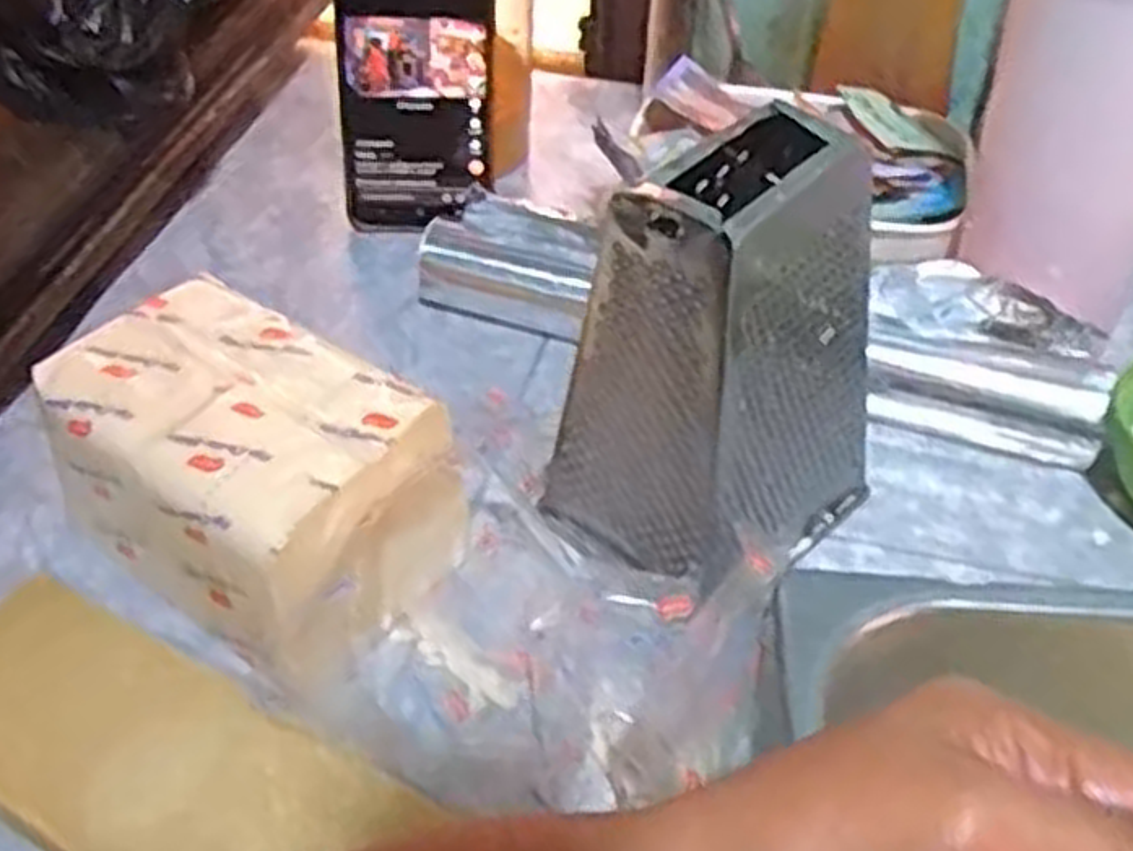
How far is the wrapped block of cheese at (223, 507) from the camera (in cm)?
44.9
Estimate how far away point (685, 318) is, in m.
0.392
